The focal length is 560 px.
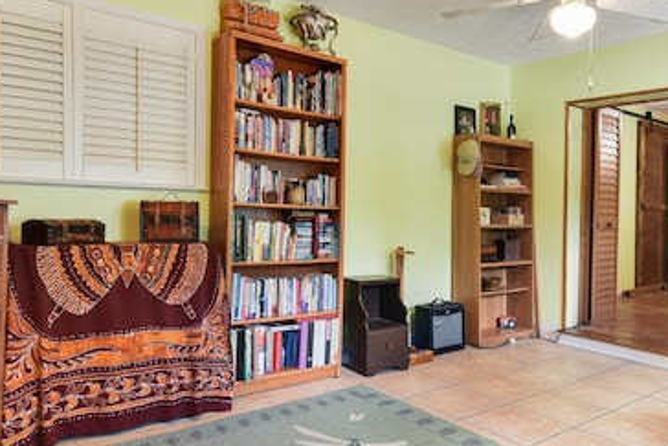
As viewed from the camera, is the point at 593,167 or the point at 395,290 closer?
the point at 395,290

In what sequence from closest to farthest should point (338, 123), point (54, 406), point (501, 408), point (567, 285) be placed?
point (54, 406) → point (501, 408) → point (338, 123) → point (567, 285)

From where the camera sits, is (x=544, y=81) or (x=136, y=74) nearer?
(x=136, y=74)

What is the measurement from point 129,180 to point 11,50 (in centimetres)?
83

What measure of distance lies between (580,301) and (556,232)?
713mm

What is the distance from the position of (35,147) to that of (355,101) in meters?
2.14

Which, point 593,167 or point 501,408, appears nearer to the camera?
point 501,408

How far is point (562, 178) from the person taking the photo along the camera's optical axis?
4.84 metres

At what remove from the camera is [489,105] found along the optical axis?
496 centimetres

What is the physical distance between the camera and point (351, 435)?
277 centimetres

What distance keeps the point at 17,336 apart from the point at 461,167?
335 centimetres

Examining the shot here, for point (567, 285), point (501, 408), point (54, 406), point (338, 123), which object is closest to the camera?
point (54, 406)

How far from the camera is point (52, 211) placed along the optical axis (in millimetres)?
3017

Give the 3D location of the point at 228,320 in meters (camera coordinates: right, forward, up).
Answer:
(-0.59, 3.22, -0.55)

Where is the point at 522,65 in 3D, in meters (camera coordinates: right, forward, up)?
(1.77, 5.12, 1.48)

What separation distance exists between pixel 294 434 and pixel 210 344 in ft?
2.23

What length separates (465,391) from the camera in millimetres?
3438

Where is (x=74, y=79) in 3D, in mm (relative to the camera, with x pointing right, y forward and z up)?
(-1359, 3040, 755)

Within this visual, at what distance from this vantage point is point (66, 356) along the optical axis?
2698 mm

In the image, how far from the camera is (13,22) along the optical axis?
288 cm

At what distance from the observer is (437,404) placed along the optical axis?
3.22 meters

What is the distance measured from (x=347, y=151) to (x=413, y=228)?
897 millimetres

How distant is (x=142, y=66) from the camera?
10.7 feet
